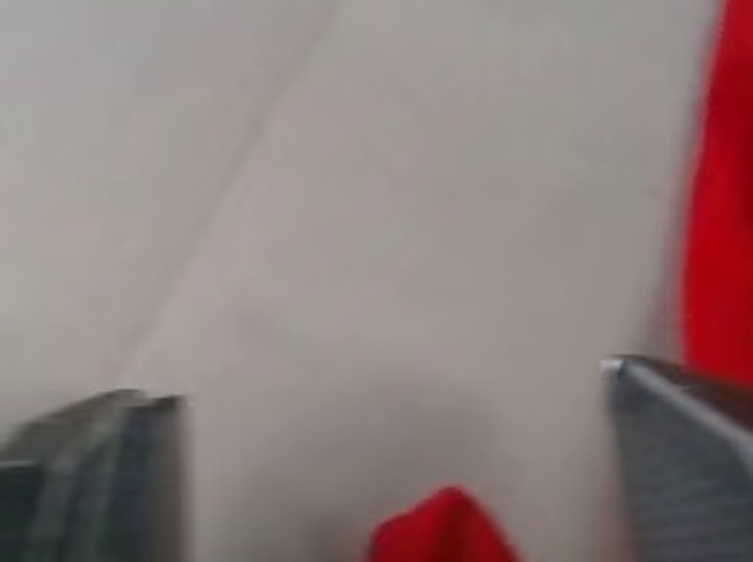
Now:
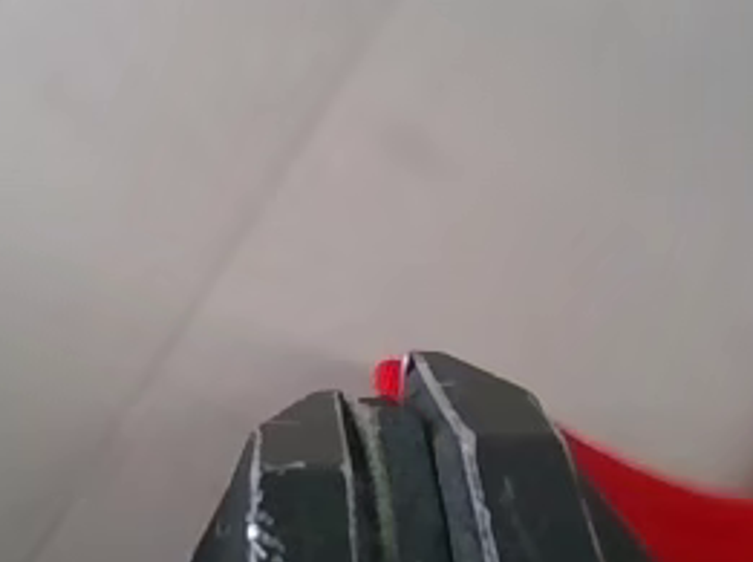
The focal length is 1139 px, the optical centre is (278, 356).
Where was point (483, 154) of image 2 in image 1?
[335, 334]
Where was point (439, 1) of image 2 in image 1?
[282, 165]
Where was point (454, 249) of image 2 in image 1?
[307, 447]
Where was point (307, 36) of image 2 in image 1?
[137, 215]
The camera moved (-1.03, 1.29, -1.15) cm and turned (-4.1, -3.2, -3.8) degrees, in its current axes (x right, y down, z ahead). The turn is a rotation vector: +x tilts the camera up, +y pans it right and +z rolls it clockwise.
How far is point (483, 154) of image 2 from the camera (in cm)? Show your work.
Match in image 1: (335, 334)
Lens distortion: small
Corrected for the turn = (335, 334) rotated by (4.1, 3.2, 3.8) degrees = (403, 258)
Shift in y = 258 - 154 = 104 px
Pixels from centre = 258 - 356 = -98 px
Depth = (focal length * move down - pixels from centre * move ahead) / shift = (1139 * 1.29 - (-98) * (-1.15)) / 104 = (1469.31 - 112.7) / 104 = 1356.61 / 104 = 13.0 cm
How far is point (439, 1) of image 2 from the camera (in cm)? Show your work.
Match in image 1: (282, 165)
Lens distortion: small
Corrected for the turn = (282, 165) rotated by (4.1, 3.2, 3.8) degrees = (362, 82)
Shift in y = 82 - 1 = 81 px
Pixels from centre = 82 - 356 = -274 px
Depth = (focal length * move down - pixels from centre * move ahead) / shift = (1139 * 1.29 - (-274) * (-1.15)) / 81 = (1469.31 - 315.1) / 81 = 1154.21 / 81 = 14.2 cm
